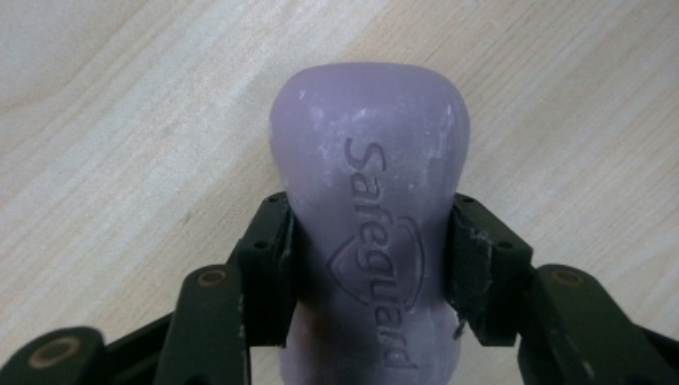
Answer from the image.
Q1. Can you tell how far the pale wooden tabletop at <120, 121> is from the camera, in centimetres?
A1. roughly 10.1 cm

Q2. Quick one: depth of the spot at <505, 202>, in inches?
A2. roughly 4.6 in

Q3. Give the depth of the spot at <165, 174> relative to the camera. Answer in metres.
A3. roughly 0.105 m

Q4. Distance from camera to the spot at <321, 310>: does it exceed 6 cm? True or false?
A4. true

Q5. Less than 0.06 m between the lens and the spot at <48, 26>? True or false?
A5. false

